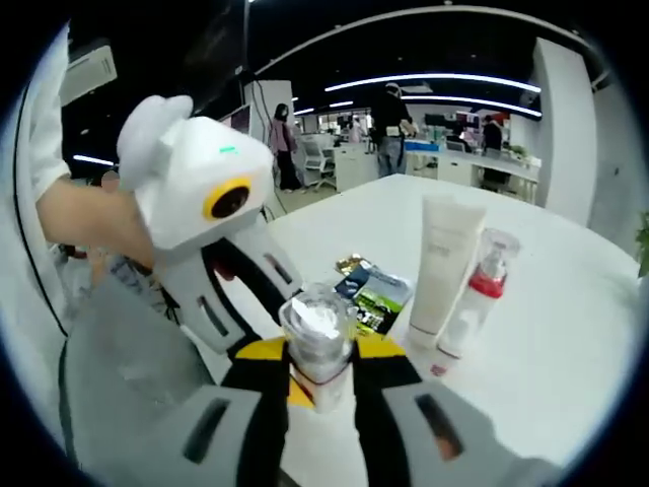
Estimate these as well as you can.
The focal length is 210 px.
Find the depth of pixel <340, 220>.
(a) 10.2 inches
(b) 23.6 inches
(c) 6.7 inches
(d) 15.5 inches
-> (b)
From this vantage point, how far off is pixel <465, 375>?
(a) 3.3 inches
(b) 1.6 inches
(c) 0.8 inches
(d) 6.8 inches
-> (d)
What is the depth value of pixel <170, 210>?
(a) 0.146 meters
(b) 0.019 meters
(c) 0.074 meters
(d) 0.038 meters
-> (c)
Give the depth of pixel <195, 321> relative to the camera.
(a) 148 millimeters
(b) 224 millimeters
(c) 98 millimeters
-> (c)
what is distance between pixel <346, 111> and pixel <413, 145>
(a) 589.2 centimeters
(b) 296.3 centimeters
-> (b)
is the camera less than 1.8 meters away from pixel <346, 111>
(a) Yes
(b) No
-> (b)
